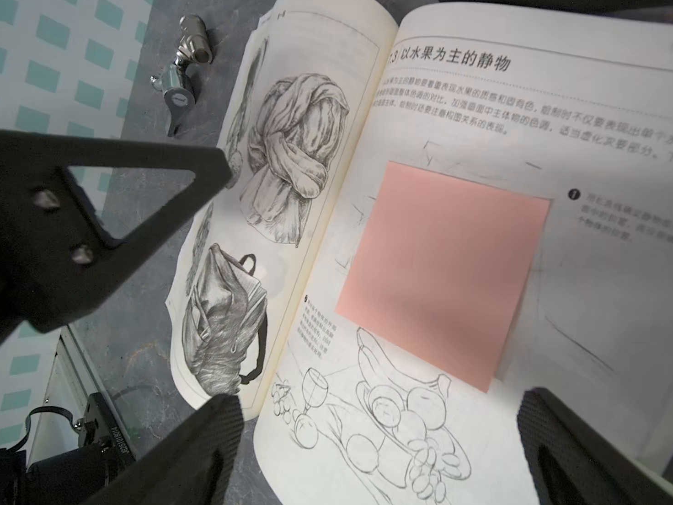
<question>Tell me if the used sticky note at x=440, y=270 would slide into a 20 centimeters opening without touching the sides. Reply YES or NO.</question>
<answer>YES</answer>
<question>Measure the straight-line distance from the used sticky note at x=440, y=270 to the open sketch book at x=612, y=118.</question>
<answer>about 9.1 centimeters</answer>
<question>At what distance from the camera does the open sketch book at x=612, y=118 appear?</question>
<answer>about 12.2 centimeters</answer>
